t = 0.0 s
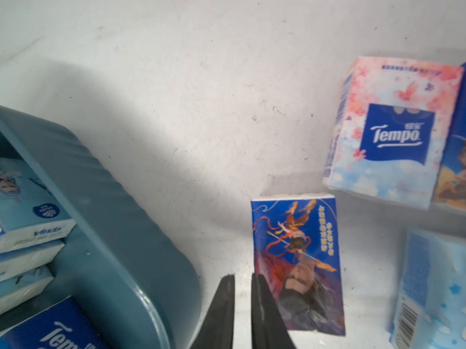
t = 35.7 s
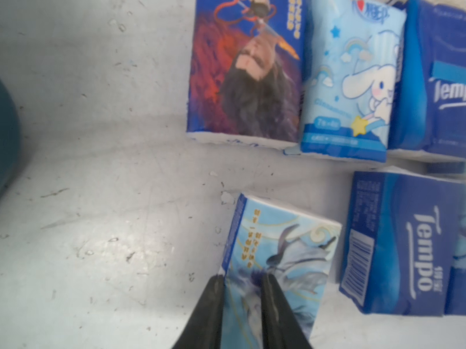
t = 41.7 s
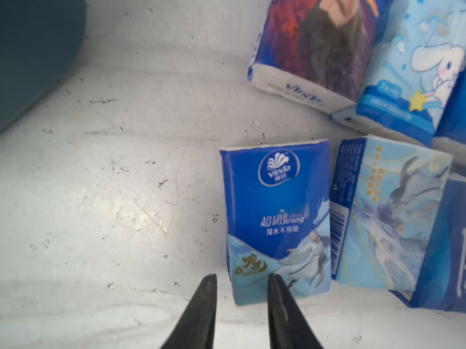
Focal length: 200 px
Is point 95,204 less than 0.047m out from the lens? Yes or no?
no
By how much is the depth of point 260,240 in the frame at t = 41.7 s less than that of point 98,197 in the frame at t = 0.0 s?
0.046m
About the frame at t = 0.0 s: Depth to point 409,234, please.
approx. 0.115m
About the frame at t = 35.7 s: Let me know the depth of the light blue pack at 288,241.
approx. 0.090m
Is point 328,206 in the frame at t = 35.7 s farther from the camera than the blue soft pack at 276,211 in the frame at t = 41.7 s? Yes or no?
yes
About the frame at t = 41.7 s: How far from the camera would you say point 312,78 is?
approx. 0.084m
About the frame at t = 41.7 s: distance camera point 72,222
approx. 0.110m
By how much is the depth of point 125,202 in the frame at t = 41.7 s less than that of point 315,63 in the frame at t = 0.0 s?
0.025m
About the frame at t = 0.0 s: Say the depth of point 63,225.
approx. 0.179m
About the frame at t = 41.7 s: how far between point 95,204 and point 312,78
approx. 0.125m
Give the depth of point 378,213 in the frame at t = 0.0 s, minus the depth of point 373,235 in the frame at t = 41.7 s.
0.028m
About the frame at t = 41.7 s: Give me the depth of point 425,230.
approx. 0.101m
